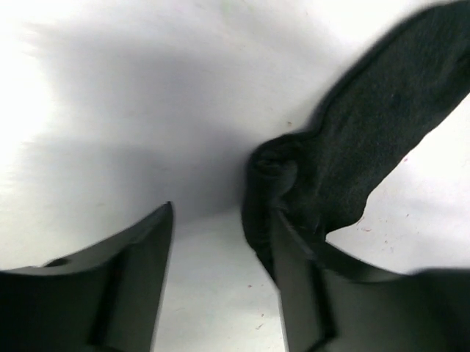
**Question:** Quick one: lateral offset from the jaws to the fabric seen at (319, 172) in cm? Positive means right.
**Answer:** +6.0

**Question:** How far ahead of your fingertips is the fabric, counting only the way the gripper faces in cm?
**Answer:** 3.9

